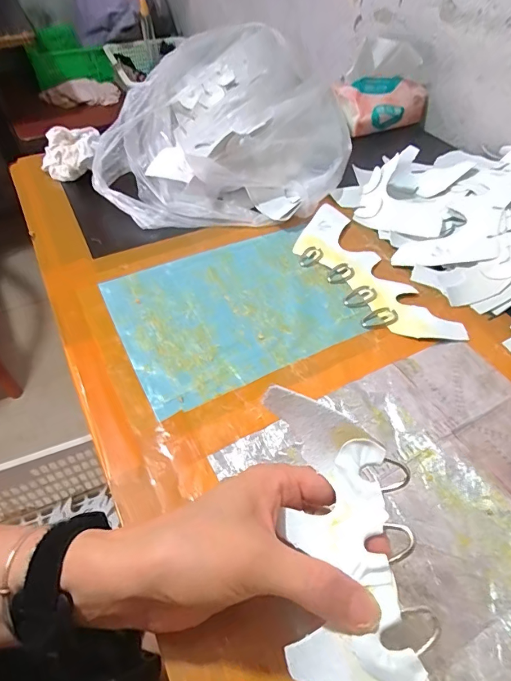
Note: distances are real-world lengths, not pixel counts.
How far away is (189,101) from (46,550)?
52.9 centimetres

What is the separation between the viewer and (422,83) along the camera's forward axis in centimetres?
66.3

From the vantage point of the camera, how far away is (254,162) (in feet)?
1.678

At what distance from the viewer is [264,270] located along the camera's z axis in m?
0.440

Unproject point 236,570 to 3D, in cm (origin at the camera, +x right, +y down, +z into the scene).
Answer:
(-0.8, 10.0, 18.5)

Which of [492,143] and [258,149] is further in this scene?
[492,143]

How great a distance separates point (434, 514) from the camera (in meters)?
0.277

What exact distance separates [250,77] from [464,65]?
31.3 cm

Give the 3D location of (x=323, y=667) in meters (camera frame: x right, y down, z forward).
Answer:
(0.030, 0.145, 0.188)

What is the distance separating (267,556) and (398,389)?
19.1 cm

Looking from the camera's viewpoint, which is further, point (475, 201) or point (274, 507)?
point (475, 201)

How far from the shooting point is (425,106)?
0.672 metres

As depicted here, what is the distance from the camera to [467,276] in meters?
0.421

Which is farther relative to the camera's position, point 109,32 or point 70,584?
point 109,32

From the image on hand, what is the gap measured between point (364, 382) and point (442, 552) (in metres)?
0.128

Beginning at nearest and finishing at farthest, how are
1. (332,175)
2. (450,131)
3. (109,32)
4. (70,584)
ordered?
(70,584) → (332,175) → (450,131) → (109,32)

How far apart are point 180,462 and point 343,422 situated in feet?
0.443

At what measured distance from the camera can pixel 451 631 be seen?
236 mm

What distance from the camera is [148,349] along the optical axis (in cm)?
36.7

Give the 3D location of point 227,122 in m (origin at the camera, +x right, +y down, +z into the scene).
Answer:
(-0.034, -0.257, 0.502)

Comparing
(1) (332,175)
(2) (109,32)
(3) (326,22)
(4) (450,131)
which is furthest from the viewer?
(2) (109,32)

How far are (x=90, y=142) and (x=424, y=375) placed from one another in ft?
1.634

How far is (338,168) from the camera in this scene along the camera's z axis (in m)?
0.542
